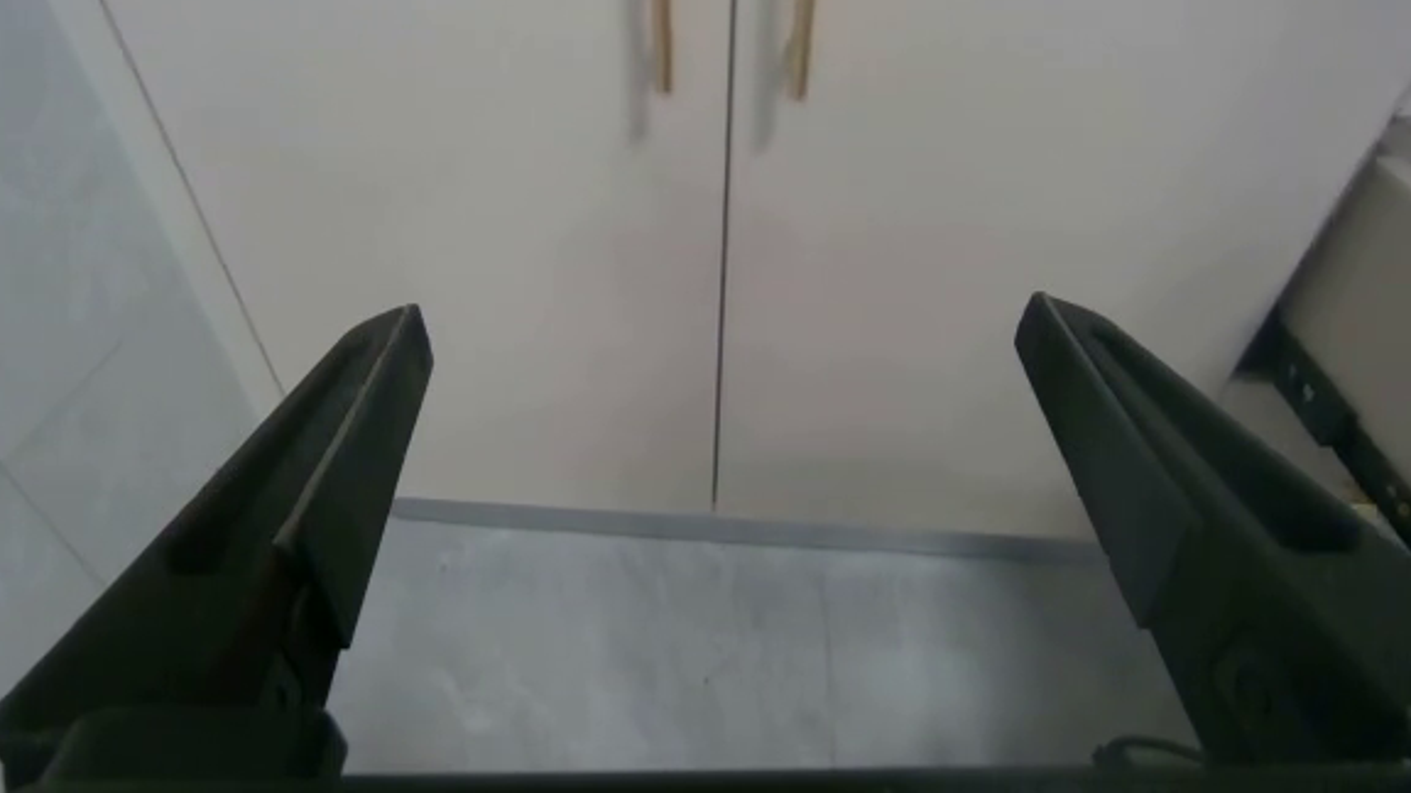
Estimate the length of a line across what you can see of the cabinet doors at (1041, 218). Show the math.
True size ≈ 38.4 cm
Opposite edges: (730, 207), (1315, 228)
Size in pixels = √((1315 − 730)² + (228 − 207)²) = 585 px
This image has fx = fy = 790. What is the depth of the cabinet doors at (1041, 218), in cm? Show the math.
Distance from the camera = focal length × true size / size in pixels = 790 × 38.4 / 585 = 51.9 cm
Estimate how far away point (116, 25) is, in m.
0.505
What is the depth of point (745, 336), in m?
0.621
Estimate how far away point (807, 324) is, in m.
0.607
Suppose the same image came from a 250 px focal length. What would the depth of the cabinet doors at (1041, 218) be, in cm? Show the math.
Distance from the camera = focal length × true size / size in pixels = 250 × 38.4 / 585 = 16.4 cm
